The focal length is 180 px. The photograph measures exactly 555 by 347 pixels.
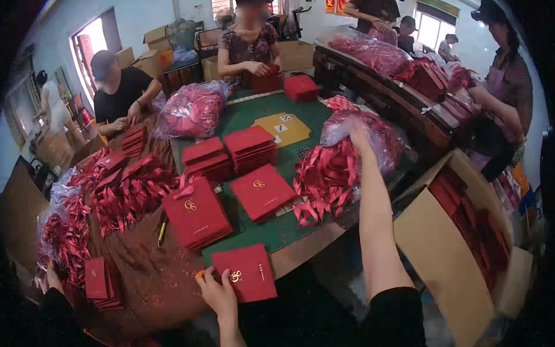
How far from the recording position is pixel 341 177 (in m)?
0.536

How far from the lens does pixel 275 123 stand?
779 millimetres

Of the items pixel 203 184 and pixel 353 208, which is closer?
pixel 203 184

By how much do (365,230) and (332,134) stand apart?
0.390 meters

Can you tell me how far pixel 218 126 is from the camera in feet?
2.353

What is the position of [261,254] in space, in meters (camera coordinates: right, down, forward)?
(-0.038, 0.197, 0.416)

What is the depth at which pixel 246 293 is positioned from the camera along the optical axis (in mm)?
369

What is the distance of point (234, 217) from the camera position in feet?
1.640

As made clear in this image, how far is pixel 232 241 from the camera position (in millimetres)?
450

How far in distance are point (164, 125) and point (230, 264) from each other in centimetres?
62.0

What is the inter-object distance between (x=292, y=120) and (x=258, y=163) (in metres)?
0.331

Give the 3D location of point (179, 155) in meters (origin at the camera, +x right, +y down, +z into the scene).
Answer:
(-0.388, -0.071, 0.648)

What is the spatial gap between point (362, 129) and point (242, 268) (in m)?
0.519

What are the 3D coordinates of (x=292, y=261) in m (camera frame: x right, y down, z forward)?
(0.039, 0.233, 0.442)

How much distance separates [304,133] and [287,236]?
0.436 metres

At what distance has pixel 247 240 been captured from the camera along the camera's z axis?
0.453 metres

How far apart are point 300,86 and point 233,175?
71.9 cm

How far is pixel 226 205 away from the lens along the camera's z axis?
1.716ft

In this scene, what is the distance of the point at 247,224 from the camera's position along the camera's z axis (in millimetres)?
483
